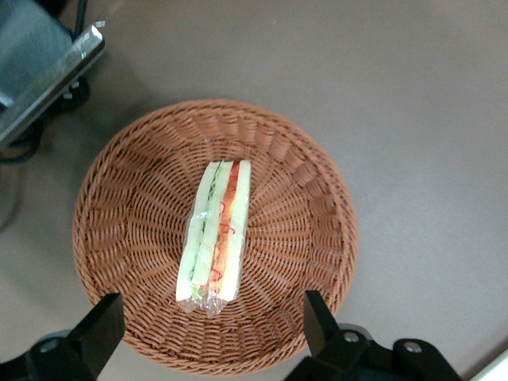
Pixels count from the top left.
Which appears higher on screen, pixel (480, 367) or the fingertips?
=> the fingertips
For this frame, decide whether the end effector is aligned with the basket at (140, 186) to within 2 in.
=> no
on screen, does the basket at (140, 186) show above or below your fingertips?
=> above
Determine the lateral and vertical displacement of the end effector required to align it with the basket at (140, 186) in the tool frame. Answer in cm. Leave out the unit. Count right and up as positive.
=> (-11.8, 3.0)
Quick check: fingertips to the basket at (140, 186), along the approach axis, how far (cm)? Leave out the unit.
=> 19.3
